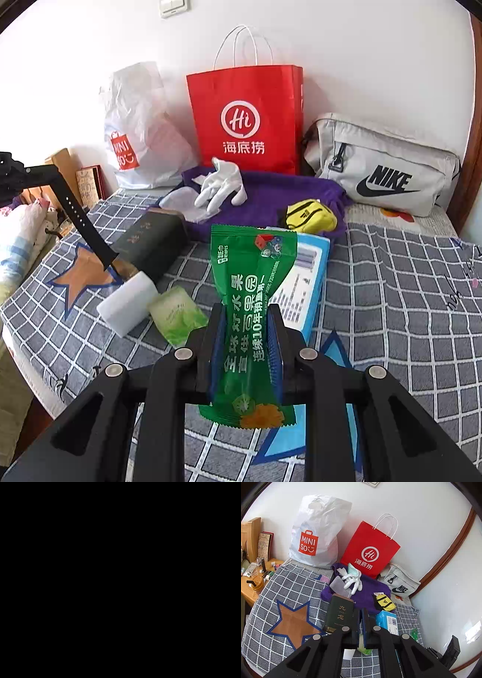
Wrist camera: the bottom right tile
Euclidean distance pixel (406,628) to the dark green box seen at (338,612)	42 cm
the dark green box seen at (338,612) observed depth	26 cm
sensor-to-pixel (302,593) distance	30 cm
